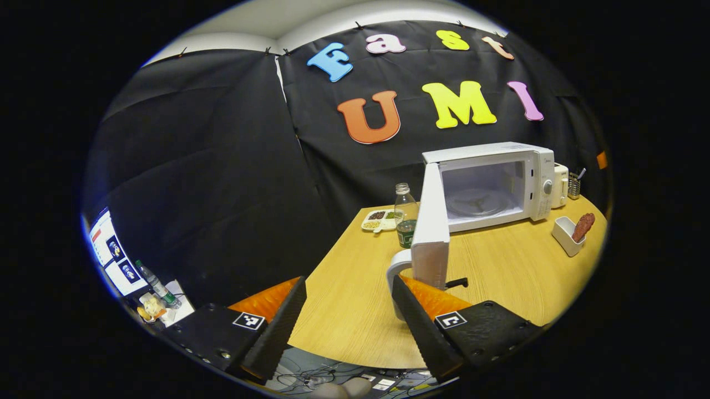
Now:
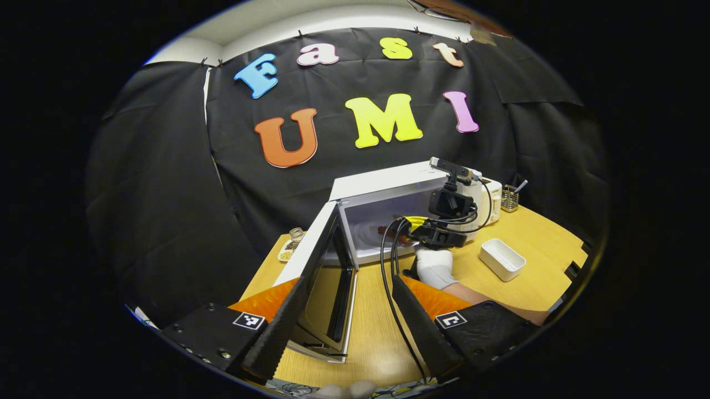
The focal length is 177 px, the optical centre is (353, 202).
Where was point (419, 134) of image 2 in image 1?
[493, 119]
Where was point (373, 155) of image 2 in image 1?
[452, 136]
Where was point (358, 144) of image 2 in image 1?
[439, 125]
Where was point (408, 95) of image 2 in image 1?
[477, 83]
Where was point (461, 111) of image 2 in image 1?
[526, 100]
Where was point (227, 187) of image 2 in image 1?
[309, 161]
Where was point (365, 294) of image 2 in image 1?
[454, 262]
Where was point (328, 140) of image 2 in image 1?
[409, 120]
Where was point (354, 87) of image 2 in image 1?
[427, 74]
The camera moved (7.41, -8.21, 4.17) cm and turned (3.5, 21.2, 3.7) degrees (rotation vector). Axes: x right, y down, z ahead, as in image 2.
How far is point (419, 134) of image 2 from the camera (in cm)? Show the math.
In image 1: (493, 119)
Lens distortion: too large to triangulate
Depth by eye ≈ 78.6 cm
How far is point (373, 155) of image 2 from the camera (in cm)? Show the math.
In image 1: (452, 136)
Lens distortion: too large to triangulate
Depth by eye ≈ 80.9 cm
